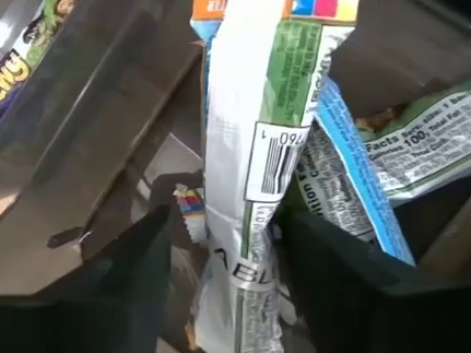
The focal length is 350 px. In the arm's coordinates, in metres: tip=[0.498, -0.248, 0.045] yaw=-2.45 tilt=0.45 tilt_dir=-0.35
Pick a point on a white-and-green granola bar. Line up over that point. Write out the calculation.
White-and-green granola bar: pixel (259, 124)
Going straight down, the gripper lands at: (228, 217)
Offset right in the image ≈ 0.010 m
Offset up in the image ≈ 0.027 m
Image right, in the arm's axes = (cos(yaw), sin(yaw)) = (cos(-2.45), sin(-2.45)) = (-0.770, -0.638)
Image up, in the arm's axes = (-sin(yaw), cos(yaw)) = (0.638, -0.770)
Move = offset right × image right + offset up × image up = 0.010 × (-0.770, -0.638) + 0.027 × (0.638, -0.770) = (0.010, -0.027) m
New position = tip + move = (0.498, -0.248) + (0.010, -0.027) = (0.508, -0.275) m
Distance to move = √(0.010² + (-0.027)²) = 0.029 m
Lined up to begin with (within 0.02 m)? 0.029 ≥ 0.02, so no
